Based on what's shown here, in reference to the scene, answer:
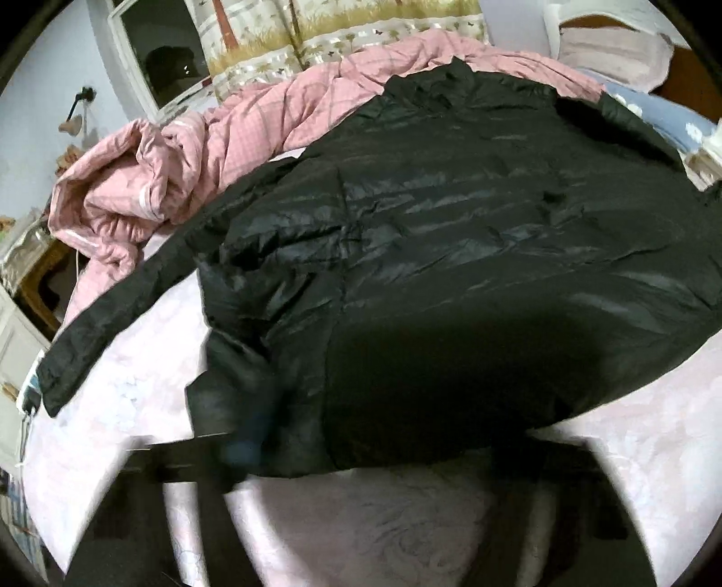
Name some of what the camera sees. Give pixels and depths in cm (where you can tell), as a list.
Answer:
- pink bed sheet (361, 519): 8.2 cm
- crumpled pink quilt (189, 167): 36.8 cm
- black puffer jacket (451, 234): 15.1 cm
- curtain (338, 31)

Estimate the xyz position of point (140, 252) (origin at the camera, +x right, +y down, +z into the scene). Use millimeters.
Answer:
(-428, -96, 411)

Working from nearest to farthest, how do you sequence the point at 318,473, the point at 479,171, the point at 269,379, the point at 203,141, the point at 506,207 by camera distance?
the point at 318,473, the point at 269,379, the point at 506,207, the point at 479,171, the point at 203,141

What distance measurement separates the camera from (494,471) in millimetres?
72

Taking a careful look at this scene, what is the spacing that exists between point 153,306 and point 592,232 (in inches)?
15.89

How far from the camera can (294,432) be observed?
10.4 centimetres

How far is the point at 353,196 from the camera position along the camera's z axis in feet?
0.617

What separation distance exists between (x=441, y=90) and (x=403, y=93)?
6.8 cm

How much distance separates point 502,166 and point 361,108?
12.65 inches

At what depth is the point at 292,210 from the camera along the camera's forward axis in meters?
0.175

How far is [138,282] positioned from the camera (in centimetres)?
25.6

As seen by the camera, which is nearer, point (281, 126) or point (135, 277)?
point (135, 277)

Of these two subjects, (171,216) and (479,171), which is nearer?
(479,171)

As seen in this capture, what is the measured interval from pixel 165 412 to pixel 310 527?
13.5 centimetres

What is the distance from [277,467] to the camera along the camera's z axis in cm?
9.6

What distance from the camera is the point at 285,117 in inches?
18.91

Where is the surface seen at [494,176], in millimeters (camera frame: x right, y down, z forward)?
(105, -97, 182)

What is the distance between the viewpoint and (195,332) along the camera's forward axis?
19.8cm
